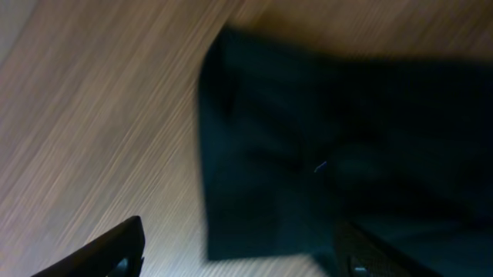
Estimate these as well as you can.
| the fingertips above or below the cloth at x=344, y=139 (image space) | below |
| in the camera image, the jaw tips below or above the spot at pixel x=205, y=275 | above |
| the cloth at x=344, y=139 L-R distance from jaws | 74 millimeters right |
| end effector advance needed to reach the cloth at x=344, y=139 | 96 millimeters |
